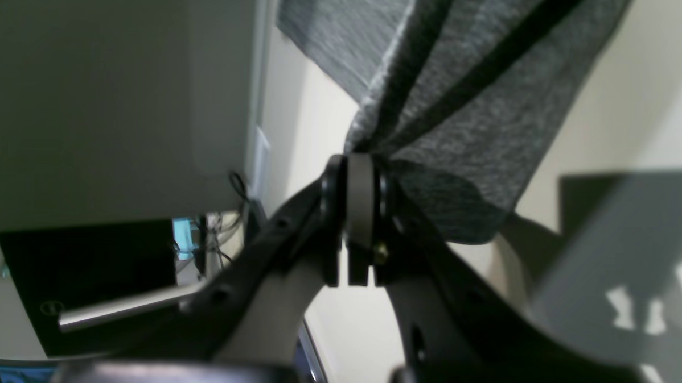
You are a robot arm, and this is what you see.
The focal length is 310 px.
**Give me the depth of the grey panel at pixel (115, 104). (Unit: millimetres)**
It's about 481 millimetres away.

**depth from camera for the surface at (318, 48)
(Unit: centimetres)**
Somewhere near 32.5 centimetres.

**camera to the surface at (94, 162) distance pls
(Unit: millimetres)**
About 511 millimetres.

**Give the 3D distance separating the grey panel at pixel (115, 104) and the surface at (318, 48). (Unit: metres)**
Around 0.352 metres.

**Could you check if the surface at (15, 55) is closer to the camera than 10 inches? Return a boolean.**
False

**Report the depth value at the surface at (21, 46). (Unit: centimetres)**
Estimated at 40.8 centimetres.

